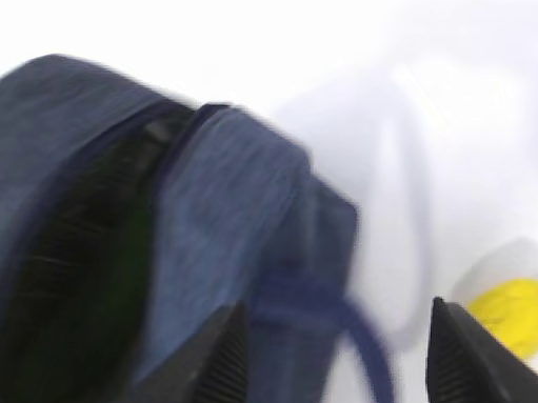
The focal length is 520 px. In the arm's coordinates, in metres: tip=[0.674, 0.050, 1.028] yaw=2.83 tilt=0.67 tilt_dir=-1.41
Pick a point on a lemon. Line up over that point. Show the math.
Lemon: at (515, 313)
Spot straight below the gripper: (447, 322)
Error right in the image ≈ 0.041 m
Error up in the image ≈ 0.006 m
Image right, in the arm's axes = (cos(yaw), sin(yaw)) = (cos(2.83), sin(2.83)) = (-0.952, 0.307)
Image up, in the arm's axes = (-sin(yaw), cos(yaw)) = (-0.307, -0.952)
Move = error right × image right + error up × image up = 0.041 × (-0.952, 0.307) + 0.006 × (-0.307, -0.952) = (-0.041, 0.007) m
Goal = tip + move = (0.674, 0.050) + (-0.041, 0.007) = (0.633, 0.057) m
Length of the move = √((-0.041)² + 0.007²) = 0.042 m
Lined up to begin with (within 0.02 m)? 0.042 ≥ 0.02, so no
